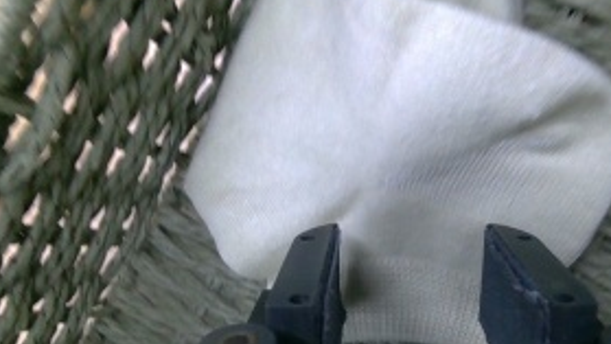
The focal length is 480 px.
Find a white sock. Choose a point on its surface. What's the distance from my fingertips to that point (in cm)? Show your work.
Where the fingertips would meet: at (408, 260), depth ≈ 11.2 cm
White sock: at (401, 145), depth ≈ 10.5 cm
Forward = object depth - fingertip depth = 10.5 - 11.2 = -0.7 cm
Right of the fingertips ≈ -0.2 cm
Down from the fingertips ≈ -2.6 cm
Distance = sqrt(forward^2 + right^2 + down^2) = sqrt((-0.7)^2 + (-0.2)^2 + (-2.6)^2) = 2.7 cm
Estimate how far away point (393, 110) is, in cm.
10.2
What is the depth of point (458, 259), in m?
0.111
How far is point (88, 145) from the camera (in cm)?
11.2
